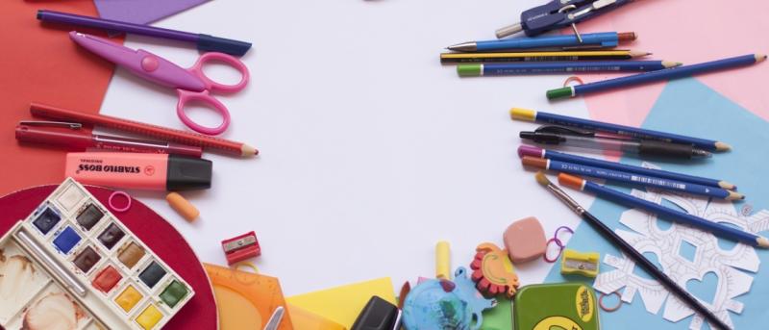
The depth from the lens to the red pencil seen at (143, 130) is 848 millimetres.
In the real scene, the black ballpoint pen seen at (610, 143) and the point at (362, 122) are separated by 195 millimetres, point to point.
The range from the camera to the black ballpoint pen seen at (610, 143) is 883 millimetres.
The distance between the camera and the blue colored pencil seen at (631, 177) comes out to 874 millimetres.
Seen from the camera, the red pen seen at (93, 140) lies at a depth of 842 millimetres.
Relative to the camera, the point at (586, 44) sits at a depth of 910 millimetres.
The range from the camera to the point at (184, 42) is 884 millimetres.
